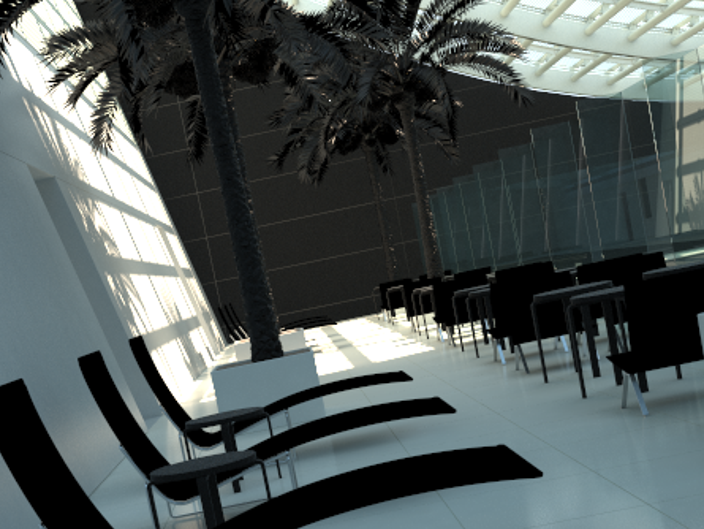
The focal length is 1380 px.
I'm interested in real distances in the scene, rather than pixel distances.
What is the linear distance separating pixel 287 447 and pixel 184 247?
1208 inches

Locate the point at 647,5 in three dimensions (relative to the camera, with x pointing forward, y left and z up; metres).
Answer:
(29.19, -5.85, 5.06)

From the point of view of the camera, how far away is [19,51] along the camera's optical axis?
1978 centimetres

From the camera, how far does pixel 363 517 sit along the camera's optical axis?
743cm

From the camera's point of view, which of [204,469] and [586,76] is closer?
[204,469]

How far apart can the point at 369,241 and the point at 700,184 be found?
25287 millimetres

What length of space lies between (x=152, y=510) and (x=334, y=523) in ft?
3.44

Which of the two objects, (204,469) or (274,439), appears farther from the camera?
(274,439)

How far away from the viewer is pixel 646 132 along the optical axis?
1538 centimetres

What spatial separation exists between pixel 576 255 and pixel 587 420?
31.4ft

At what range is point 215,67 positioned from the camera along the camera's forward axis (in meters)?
13.7

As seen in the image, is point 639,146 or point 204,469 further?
point 639,146

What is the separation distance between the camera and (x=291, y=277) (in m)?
38.3

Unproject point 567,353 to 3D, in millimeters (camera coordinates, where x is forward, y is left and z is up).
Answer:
(14790, -2256, -963)

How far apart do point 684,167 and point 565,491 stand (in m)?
6.79

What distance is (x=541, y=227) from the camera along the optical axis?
71.4 ft

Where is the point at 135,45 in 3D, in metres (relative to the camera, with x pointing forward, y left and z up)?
(11.75, 1.82, 1.81)

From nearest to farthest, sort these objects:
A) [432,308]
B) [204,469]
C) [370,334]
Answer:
[204,469], [432,308], [370,334]

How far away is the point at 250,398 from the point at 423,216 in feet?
46.9

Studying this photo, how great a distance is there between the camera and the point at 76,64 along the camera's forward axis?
18.2 meters

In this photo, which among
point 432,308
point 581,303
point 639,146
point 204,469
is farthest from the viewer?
point 432,308

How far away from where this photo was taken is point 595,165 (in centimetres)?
1608

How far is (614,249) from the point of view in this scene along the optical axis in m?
16.1
